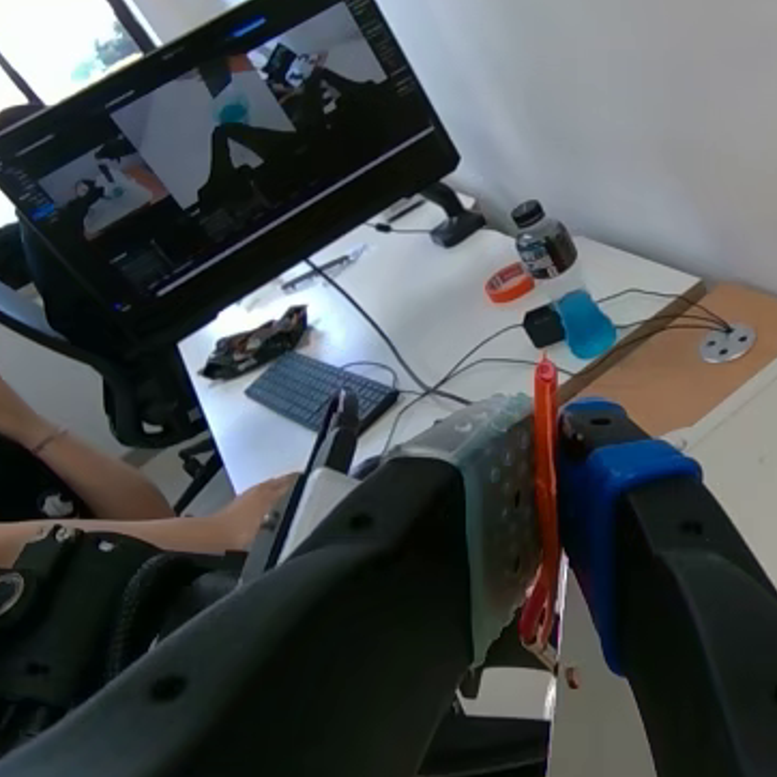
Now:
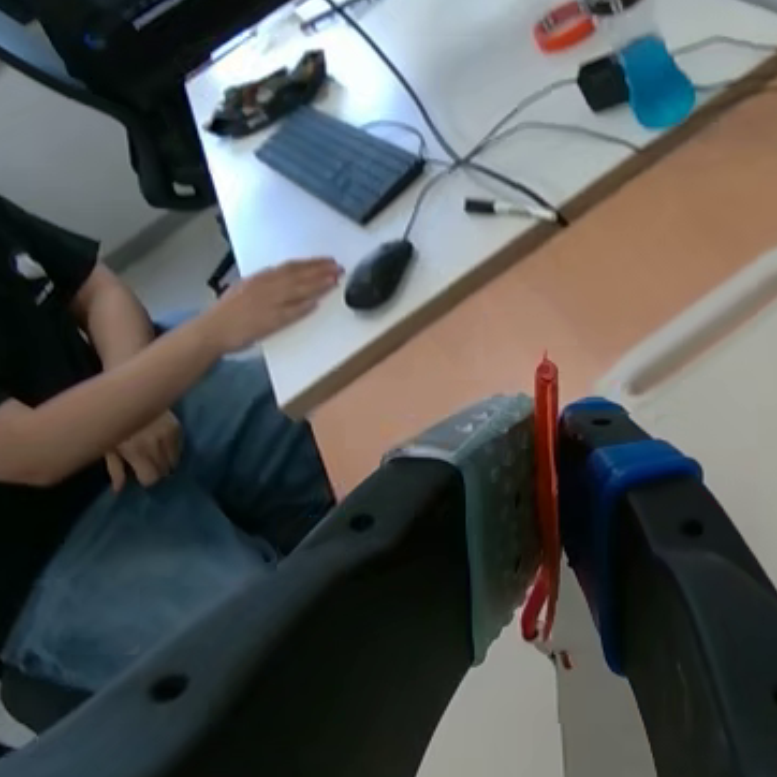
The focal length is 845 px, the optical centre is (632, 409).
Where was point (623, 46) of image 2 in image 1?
[558, 298]
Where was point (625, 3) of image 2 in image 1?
[559, 269]
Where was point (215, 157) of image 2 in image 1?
[206, 396]
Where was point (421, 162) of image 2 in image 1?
[395, 392]
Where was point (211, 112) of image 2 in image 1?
[205, 359]
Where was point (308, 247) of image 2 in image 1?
[298, 465]
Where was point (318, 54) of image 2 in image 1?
[301, 309]
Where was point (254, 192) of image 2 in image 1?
[243, 422]
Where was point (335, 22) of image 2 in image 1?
[314, 282]
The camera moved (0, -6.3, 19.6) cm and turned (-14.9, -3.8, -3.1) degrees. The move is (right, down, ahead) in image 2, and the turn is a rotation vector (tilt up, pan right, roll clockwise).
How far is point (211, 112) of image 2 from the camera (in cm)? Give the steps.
Match in image 1: (205, 359)
Lens distortion: small
Corrected for the turn = (205, 359) rotated by (14.9, 3.8, 3.1) degrees = (262, 112)
Parallax in x = 262 − 211 = 51 px
Pixels from centre = 262 − 632 = -370 px
Depth = (focal length × move right − pixels from centre × move ahead) / parallax = (845 × 0 − (-370) × 19.6) / 51 = (0 − (-7252)) / 51 = 7252 / 51 = 142.2 cm
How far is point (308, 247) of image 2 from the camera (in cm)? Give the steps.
Match in image 1: (298, 465)
Lens distortion: small
Corrected for the turn = (298, 465) rotated by (14.9, 3.8, 3.1) degrees = (359, 228)
Parallax in x = 359 − 308 = 51 px
Pixels from centre = 359 − 632 = -273 px
Depth = (focal length × move right − pixels from centre × move ahead) / parallax = (845 × 0 − (-273) × 19.6) / 51 = (0 − (-5350.8)) / 51 = 5350.8 / 51 = 104.9 cm
